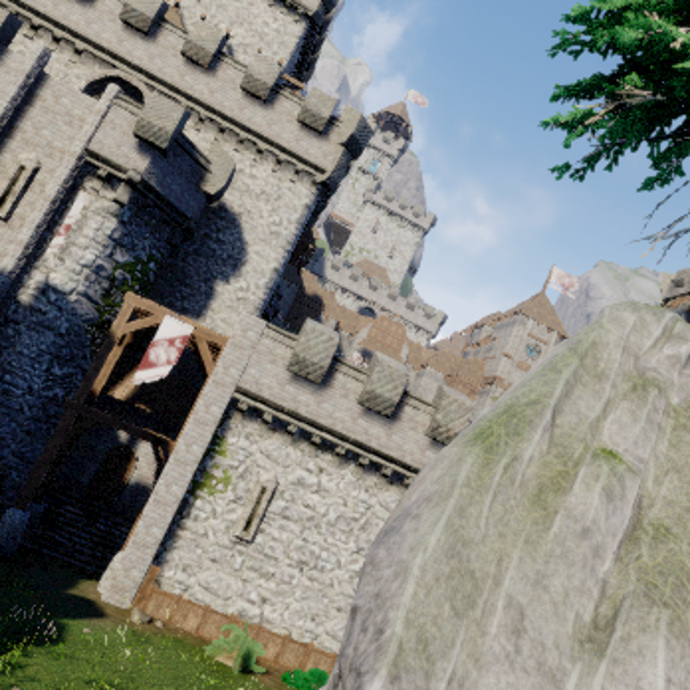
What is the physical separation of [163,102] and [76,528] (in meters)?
17.2

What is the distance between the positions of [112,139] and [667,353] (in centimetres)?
2475

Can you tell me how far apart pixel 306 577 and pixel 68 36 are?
84.4 feet

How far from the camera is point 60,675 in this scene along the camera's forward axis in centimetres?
1473

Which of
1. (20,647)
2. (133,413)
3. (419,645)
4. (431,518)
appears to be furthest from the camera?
(133,413)

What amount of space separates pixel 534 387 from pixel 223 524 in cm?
2052

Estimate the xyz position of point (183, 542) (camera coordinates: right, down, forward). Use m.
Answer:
(-5.62, 6.92, 22.47)

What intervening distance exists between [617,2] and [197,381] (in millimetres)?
24987

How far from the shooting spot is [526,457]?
351 cm

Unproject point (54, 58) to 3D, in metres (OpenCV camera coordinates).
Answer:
(-12.98, -12.87, 29.45)

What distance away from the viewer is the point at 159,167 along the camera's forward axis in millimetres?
25906

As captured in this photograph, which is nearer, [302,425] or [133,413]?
[302,425]

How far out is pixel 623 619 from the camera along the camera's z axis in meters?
2.80

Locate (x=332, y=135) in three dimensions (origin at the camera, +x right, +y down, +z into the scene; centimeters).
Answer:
(-57, -1039, 3179)

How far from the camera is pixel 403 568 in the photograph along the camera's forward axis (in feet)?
9.58

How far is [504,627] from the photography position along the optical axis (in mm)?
2756

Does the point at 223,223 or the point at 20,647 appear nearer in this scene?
the point at 20,647

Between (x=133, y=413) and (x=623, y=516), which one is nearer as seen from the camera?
(x=623, y=516)

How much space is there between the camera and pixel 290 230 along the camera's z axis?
31095mm

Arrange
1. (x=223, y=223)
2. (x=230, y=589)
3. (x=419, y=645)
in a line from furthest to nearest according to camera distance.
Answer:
(x=223, y=223)
(x=230, y=589)
(x=419, y=645)

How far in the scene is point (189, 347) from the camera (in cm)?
2918

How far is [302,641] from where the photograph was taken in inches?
904

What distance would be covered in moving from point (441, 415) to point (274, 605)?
9248mm
